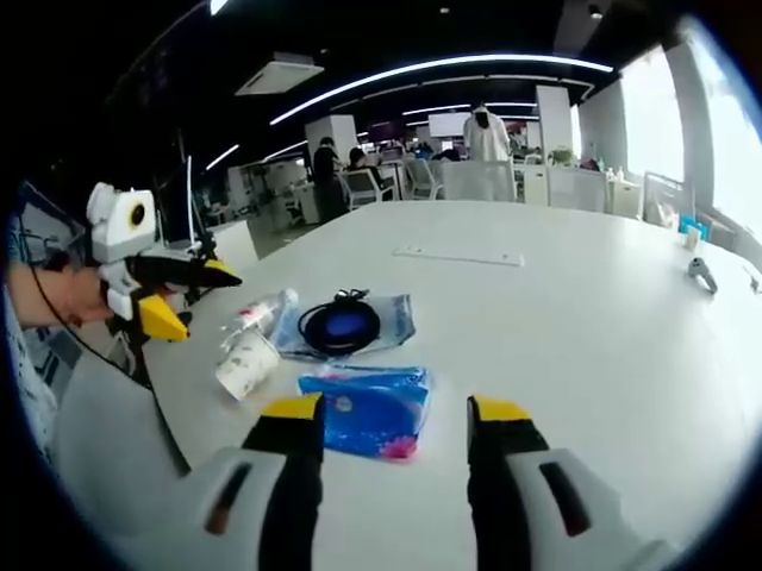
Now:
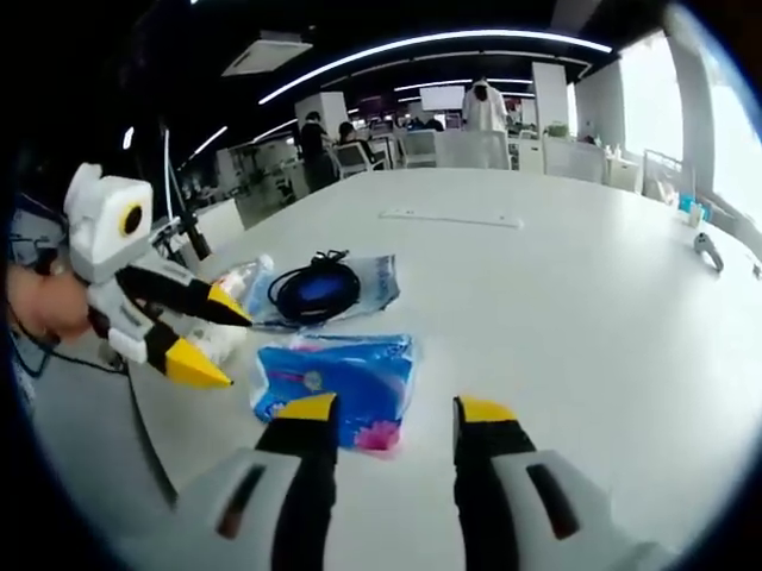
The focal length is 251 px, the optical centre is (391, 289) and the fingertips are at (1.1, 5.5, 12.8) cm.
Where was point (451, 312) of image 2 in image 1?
[460, 348]
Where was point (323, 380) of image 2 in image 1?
[353, 403]
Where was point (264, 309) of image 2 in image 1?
[293, 340]
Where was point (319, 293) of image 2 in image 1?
[344, 328]
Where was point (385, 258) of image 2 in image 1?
[401, 298]
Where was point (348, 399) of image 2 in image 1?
[374, 418]
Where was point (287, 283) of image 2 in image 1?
[313, 317]
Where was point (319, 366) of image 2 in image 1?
[349, 393]
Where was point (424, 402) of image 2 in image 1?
[437, 422]
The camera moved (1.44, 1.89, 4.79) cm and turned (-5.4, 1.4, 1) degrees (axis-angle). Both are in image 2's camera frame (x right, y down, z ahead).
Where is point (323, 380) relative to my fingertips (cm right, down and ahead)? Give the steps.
In image 1: (353, 403)
Lens distortion: too large to triangulate
Depth ≈ 18.9 cm
Right of the camera ≈ -5.6 cm
Down from the camera ≈ 7.4 cm
From the fingertips = (right, down, depth) − fingertips = (-5.6, 7.4, 18.9) − (1.1, 5.5, 12.8) = (-6.7, 1.9, 6.1) cm
Between the fingers? no
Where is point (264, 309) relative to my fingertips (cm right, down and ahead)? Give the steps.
In image 1: (293, 340)
Lens distortion: too large to triangulate
Depth ≈ 29.8 cm
Right of the camera ≈ -16.6 cm
Down from the camera ≈ 2.7 cm
From the fingertips = (right, down, depth) − fingertips = (-16.6, 2.7, 29.8) − (1.1, 5.5, 12.8) = (-17.7, -2.8, 17.0) cm
Between the fingers? no
